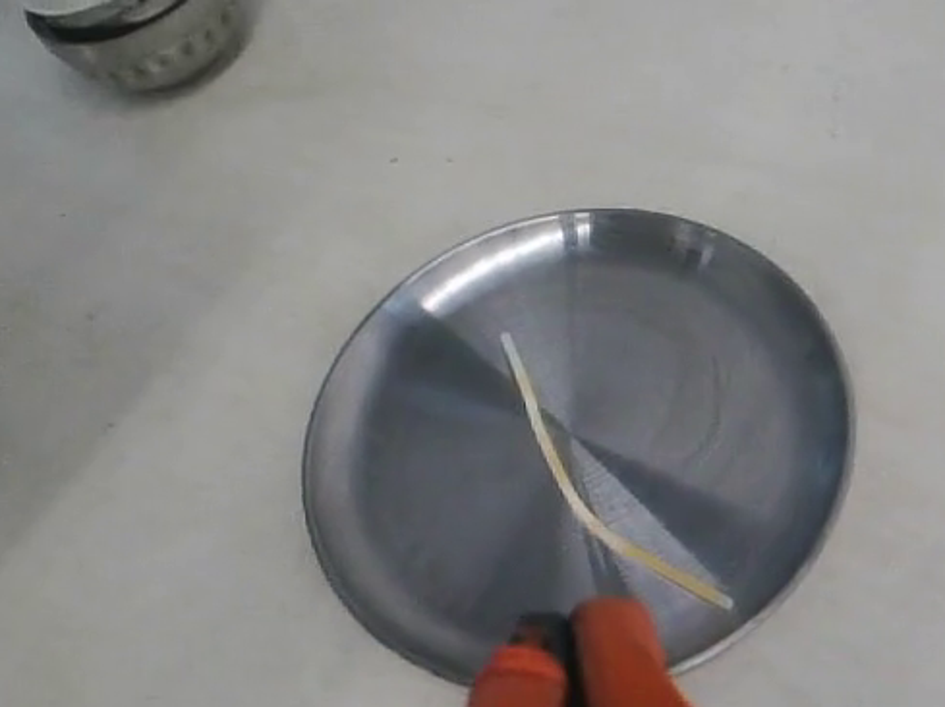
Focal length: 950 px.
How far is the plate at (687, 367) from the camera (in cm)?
45.2
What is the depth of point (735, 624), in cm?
39.3
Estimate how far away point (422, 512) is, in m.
0.46
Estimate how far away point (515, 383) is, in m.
0.48
